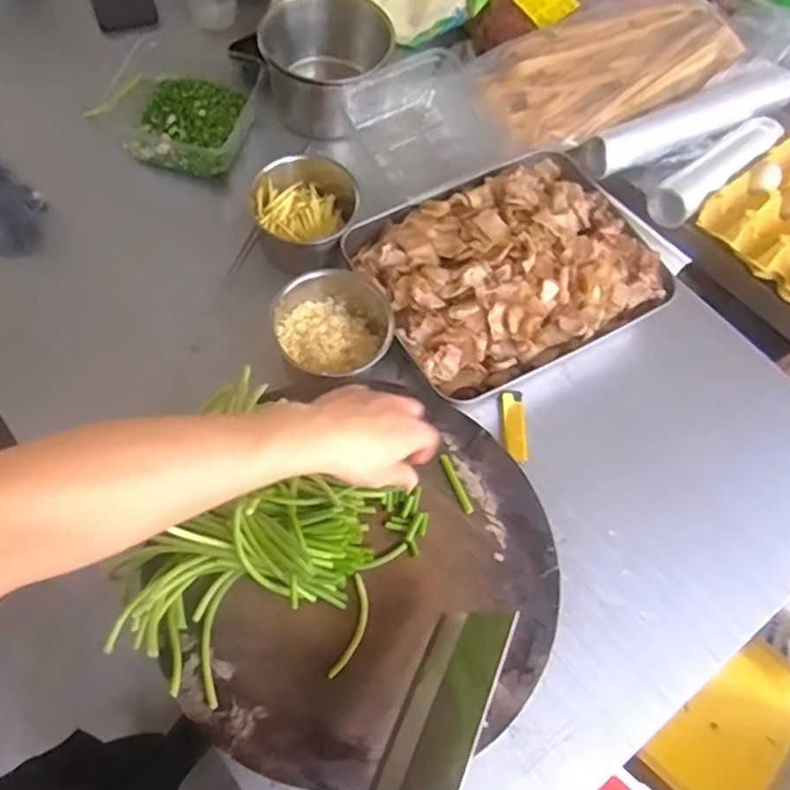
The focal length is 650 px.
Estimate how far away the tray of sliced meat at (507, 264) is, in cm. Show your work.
Endpoints: (396, 337), (625, 218)
Actual span: about 27.4 cm
Span in the image = sqrt((625 - 396)^2 + (337 - 218)^2) = 258 px
Depth = focal length * actual span / span in the image = 650 * 27.4 / 258 = 69.0 cm
